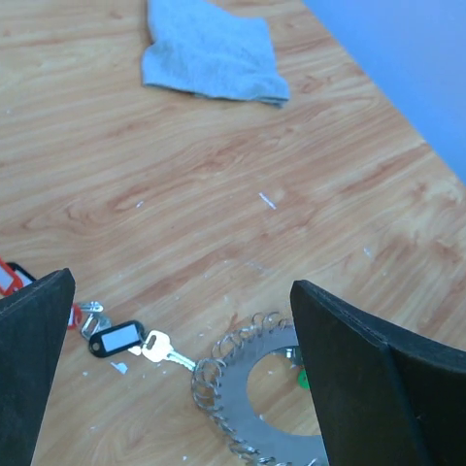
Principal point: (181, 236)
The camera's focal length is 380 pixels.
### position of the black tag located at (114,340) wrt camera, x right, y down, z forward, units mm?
[-56, 86, 315]

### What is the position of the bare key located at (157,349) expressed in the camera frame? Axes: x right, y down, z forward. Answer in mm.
[-21, 97, 327]

